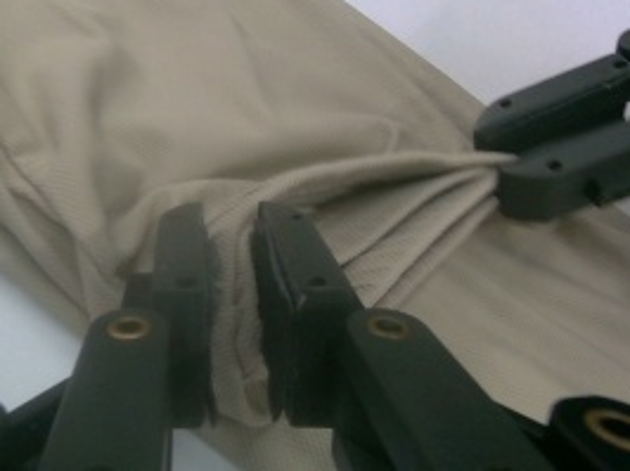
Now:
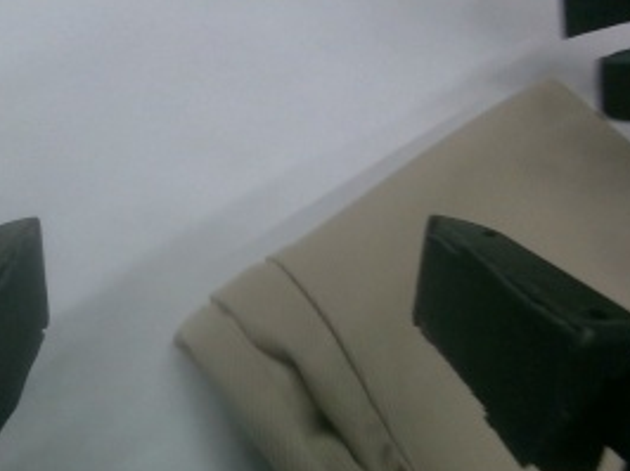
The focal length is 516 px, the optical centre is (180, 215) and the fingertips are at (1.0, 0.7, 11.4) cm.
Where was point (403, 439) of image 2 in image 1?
[153, 285]
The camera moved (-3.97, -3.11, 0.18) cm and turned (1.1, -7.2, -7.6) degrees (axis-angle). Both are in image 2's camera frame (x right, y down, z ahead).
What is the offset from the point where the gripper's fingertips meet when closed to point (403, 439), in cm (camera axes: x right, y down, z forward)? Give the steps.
Same point in image 1: (153, 285)
Lens distortion: small
Corrected for the turn = (153, 285) rotated by (-1.1, 7.2, 7.6) degrees = (208, 295)
Parallax in x = 208 − 403 = -195 px
Pixels from centre = 208 − 180 = 28 px
Depth = (focal length × move right − pixels from centre × move ahead) ÷ parallax = (516 × (-3.97) − 28 × 0.18) ÷ (-195) = (-2048.52 − 5.04) ÷ (-195) = -2053.56 ÷ (-195) = 10.5 cm
Right of the camera = (x − centre x) × depth ÷ focal length = (403 − 180) × 10.5 ÷ 516 = 4.5 cm
Down from the camera = (y − centre y) × depth ÷ focal length = (439 − 215) × 10.5 ÷ 516 = 4.6 cm
From the fingertips = (right, down, depth) − fingertips = (4.5, 4.6, 10.5) − (1.0, 0.7, 11.4) = (3.5, 3.9, -0.9) cm
Would the fingertips close on that exact spot? no
